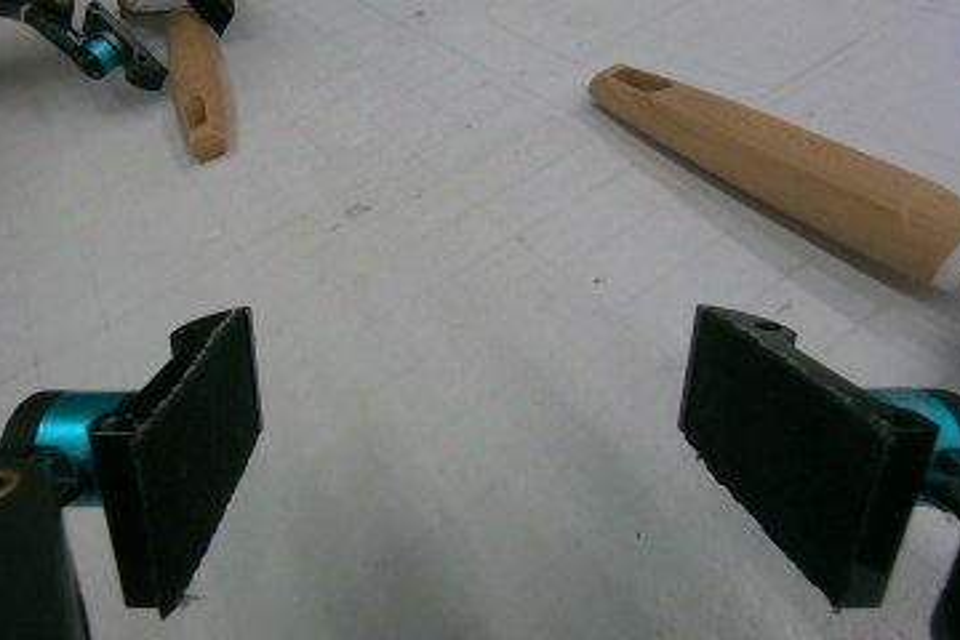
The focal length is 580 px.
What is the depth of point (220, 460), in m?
0.08
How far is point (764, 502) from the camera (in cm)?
8.0
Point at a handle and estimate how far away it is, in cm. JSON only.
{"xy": [886, 212], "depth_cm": 13.3}
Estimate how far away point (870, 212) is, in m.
0.14
